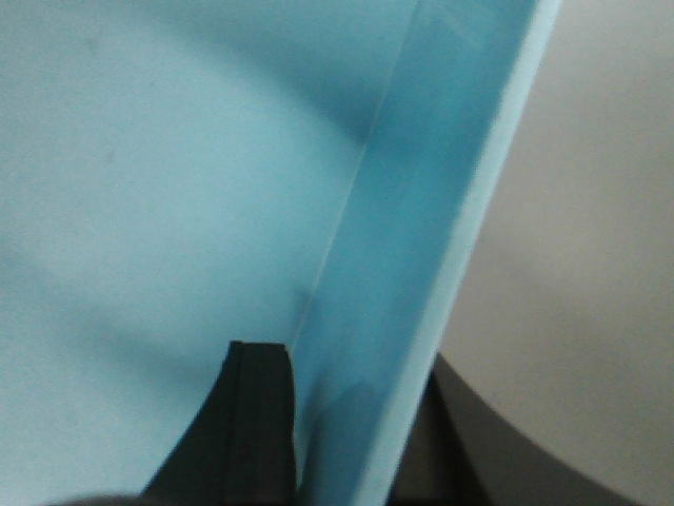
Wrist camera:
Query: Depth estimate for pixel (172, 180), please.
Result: 148 millimeters
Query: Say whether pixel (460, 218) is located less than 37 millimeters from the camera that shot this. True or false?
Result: False
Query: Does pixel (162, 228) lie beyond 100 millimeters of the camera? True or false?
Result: True
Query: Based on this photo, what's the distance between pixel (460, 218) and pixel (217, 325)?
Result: 90 millimeters
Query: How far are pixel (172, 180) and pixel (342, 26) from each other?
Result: 70 millimeters
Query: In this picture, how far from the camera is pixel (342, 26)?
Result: 160 millimeters
